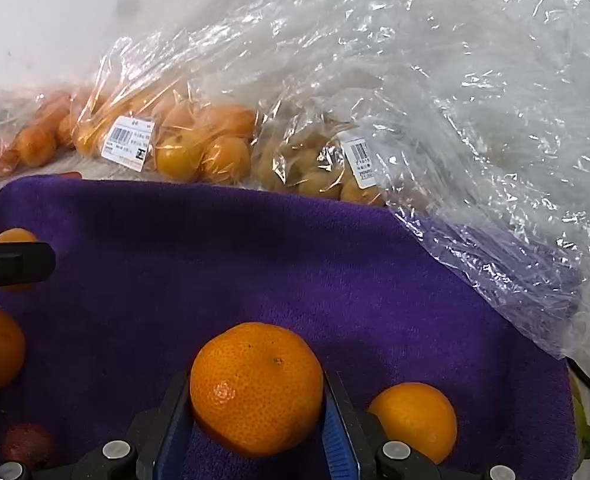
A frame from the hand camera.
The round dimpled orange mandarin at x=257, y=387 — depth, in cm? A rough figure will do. 9 cm
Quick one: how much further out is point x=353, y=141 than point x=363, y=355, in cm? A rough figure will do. 6 cm
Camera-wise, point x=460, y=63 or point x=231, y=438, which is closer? point x=231, y=438
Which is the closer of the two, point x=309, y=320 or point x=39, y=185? point x=309, y=320
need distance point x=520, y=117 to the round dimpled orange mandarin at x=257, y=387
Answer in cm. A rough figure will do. 17 cm
